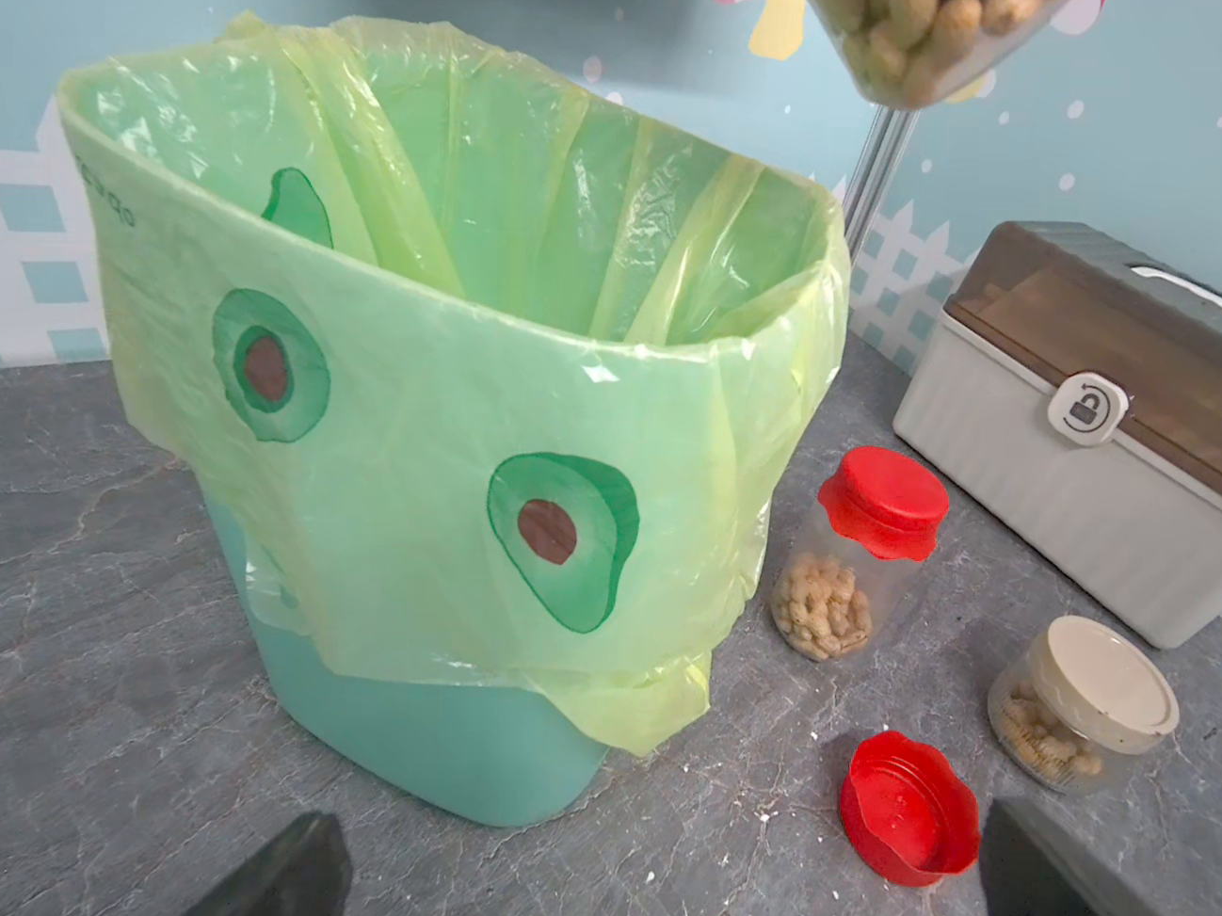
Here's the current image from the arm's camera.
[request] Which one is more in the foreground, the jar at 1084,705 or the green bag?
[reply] the green bag
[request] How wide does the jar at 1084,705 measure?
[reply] roughly 0.101 metres
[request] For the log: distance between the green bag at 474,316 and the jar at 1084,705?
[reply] roughly 0.399 metres
